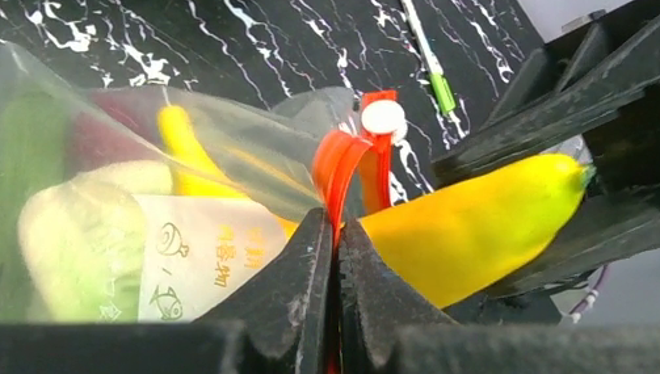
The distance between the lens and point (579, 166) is 6 in.
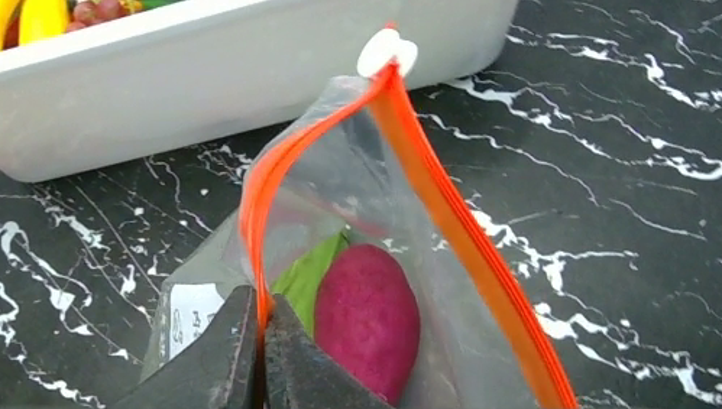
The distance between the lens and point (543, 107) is 17 in.
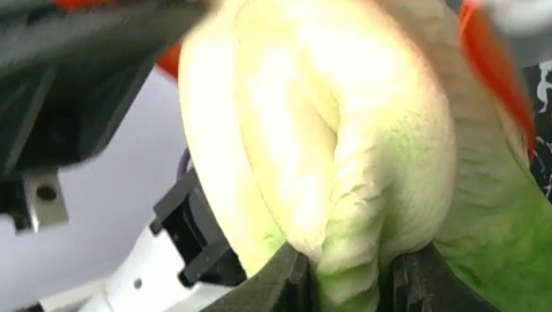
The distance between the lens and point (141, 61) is 6 in.
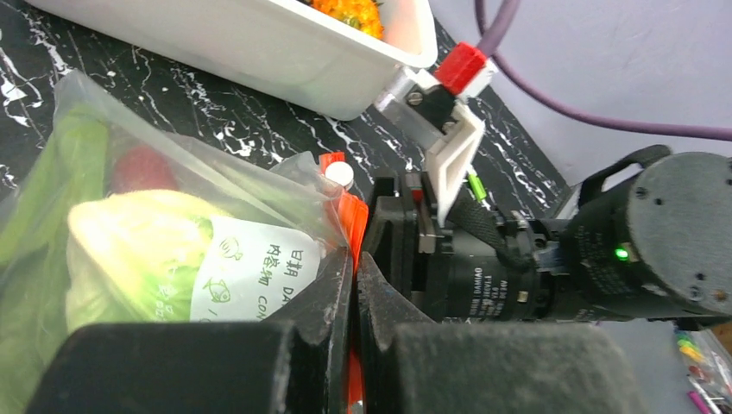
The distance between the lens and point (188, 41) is 15 in.
